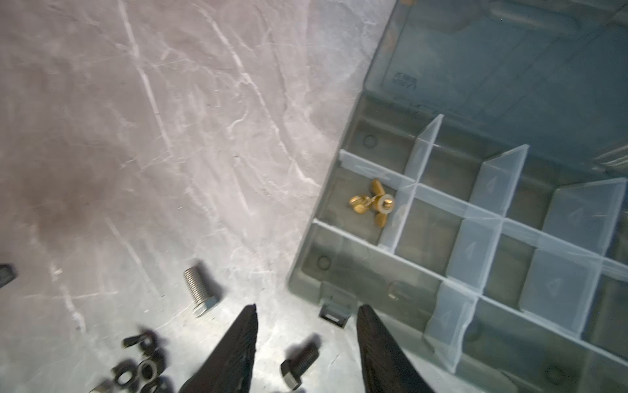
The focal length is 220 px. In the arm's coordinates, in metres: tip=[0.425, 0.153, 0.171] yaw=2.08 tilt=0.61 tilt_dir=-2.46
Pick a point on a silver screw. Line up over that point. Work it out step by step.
Silver screw: pixel (206, 300)
Where the gripper would land: (321, 258)
Offset right in the image ~ -0.127 m
Offset up in the image ~ -0.040 m
Image right, in the arm's axes = (cos(yaw), sin(yaw)) = (cos(2.08), sin(2.08)) = (-0.487, 0.873)
Image up, in the arm's axes = (-sin(yaw), cos(yaw)) = (-0.873, -0.487)
Move = offset right * image right + offset up * image up = -0.127 * (-0.487, 0.873) + (-0.040) * (-0.873, -0.487) = (0.097, -0.091) m
Target = tip + move = (0.425, 0.153) + (0.097, -0.091) = (0.522, 0.062) m
Distance to move = sqrt(0.097**2 + (-0.091)**2) = 0.133 m
Lined up to begin with (within 0.02 m)? 0.133 >= 0.02, so no
